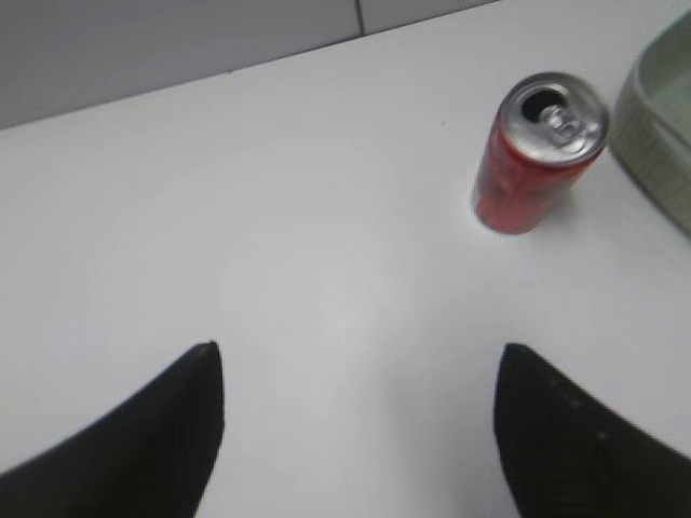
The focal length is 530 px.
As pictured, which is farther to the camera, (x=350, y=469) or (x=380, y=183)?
(x=380, y=183)

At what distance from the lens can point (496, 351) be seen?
14.88 inches

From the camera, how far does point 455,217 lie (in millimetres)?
406

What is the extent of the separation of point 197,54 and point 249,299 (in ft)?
0.659

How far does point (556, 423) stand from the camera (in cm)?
9.0

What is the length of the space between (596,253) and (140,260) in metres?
0.349

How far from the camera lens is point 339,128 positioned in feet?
1.430

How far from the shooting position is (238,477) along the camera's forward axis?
1.241 ft

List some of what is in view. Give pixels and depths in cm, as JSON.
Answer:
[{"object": "red drink can", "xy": [537, 151], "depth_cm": 26.8}]

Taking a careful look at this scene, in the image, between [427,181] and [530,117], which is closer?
[530,117]

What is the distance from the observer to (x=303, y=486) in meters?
0.371

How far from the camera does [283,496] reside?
371mm

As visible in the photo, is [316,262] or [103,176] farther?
[103,176]

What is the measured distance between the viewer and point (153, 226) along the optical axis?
1.426 feet

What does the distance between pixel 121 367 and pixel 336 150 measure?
0.238 meters

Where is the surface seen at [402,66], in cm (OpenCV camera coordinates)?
(4.5, -14.7, 44.3)

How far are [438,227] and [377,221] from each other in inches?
1.87

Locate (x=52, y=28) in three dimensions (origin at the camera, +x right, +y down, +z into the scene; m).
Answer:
(-0.204, -0.148, 0.369)
